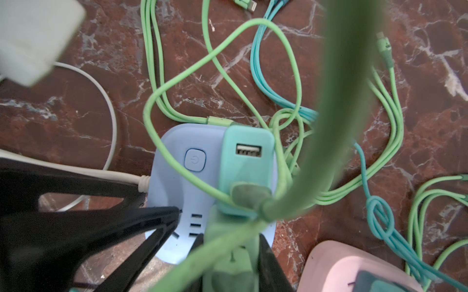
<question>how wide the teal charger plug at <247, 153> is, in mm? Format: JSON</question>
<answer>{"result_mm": 25}</answer>
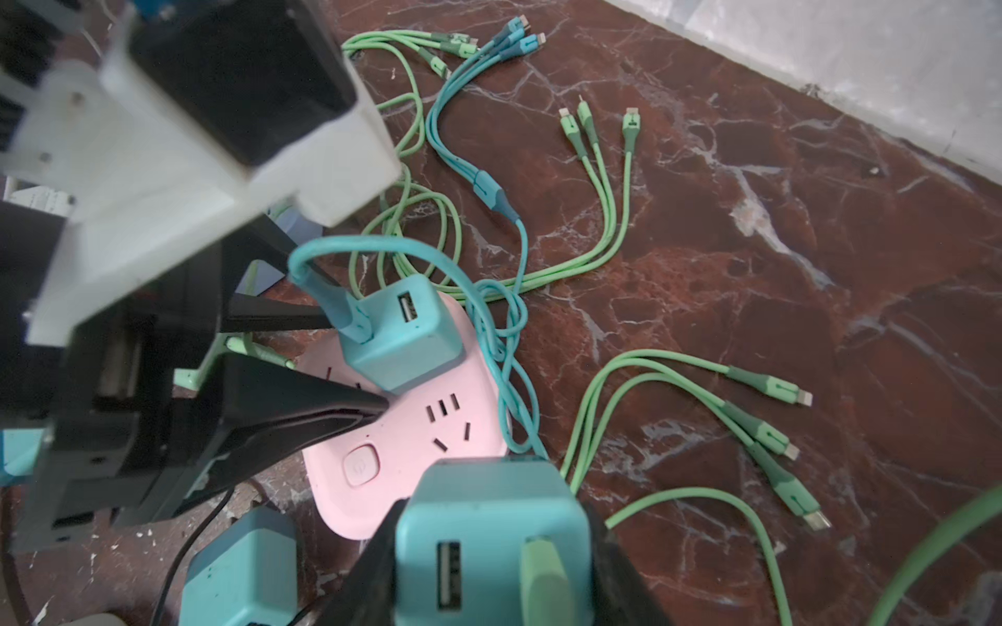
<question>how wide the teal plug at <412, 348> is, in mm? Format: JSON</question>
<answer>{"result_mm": 41}</answer>
